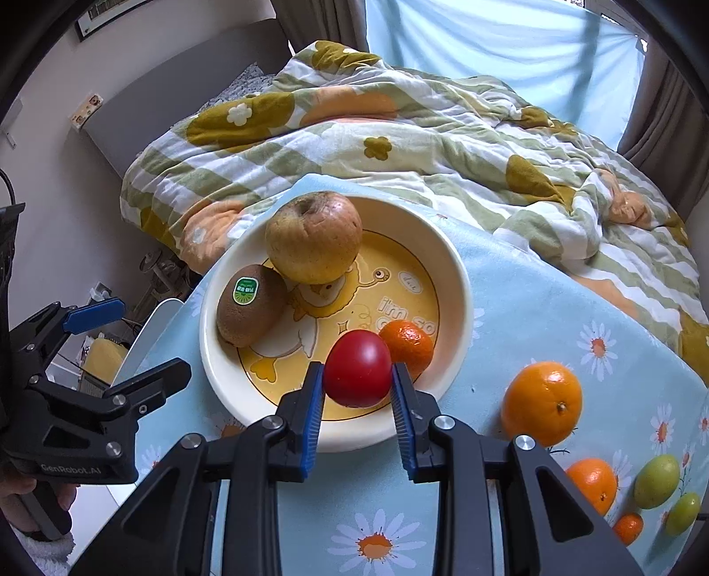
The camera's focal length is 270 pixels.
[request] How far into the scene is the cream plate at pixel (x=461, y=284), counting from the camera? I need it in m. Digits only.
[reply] 0.174
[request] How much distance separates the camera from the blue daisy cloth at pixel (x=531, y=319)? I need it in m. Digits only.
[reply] 0.190
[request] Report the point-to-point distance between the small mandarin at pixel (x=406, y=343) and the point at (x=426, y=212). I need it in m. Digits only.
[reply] 0.155
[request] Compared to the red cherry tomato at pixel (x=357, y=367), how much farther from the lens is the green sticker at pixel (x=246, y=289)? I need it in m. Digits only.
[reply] 0.079
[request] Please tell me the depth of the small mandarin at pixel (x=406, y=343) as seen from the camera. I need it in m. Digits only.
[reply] 0.155
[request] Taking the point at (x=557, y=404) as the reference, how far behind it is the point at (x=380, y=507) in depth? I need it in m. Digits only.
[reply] 0.029
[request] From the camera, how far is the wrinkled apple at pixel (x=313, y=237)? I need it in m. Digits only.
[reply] 0.167
